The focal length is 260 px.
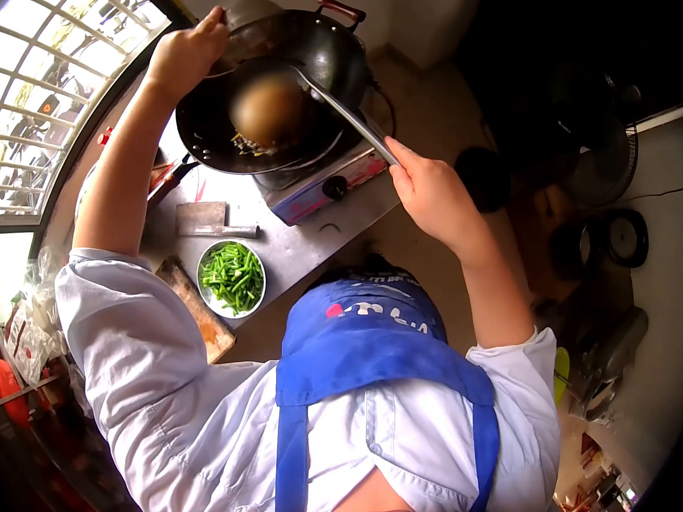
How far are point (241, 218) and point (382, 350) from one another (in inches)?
20.20

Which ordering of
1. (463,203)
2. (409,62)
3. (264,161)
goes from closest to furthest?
(463,203) < (264,161) < (409,62)

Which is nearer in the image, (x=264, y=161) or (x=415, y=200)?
(x=415, y=200)

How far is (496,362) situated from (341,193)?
1.367ft

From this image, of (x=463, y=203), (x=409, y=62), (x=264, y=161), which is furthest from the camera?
(x=409, y=62)

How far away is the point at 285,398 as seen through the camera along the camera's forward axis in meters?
0.20

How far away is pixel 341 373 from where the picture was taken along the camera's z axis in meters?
0.21

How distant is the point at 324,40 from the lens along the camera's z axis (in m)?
0.33

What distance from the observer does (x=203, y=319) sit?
61.6 cm

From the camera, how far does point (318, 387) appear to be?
0.681 feet

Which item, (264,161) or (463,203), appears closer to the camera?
(463,203)

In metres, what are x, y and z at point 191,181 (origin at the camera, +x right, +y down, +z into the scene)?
(-0.415, -0.210, 0.622)

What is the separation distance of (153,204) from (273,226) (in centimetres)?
30.3

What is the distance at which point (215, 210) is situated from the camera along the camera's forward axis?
23.92 inches

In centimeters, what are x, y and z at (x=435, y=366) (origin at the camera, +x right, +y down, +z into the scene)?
(8.8, 10.1, 21.5)

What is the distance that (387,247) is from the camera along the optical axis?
130.1cm

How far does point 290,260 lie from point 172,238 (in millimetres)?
363

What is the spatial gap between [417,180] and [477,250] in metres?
0.10

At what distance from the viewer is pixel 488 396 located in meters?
0.20

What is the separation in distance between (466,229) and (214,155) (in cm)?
42.4

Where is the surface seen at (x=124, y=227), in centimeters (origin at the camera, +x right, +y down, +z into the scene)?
(-22.2, -3.0, 19.9)

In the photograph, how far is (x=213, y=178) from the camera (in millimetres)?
634
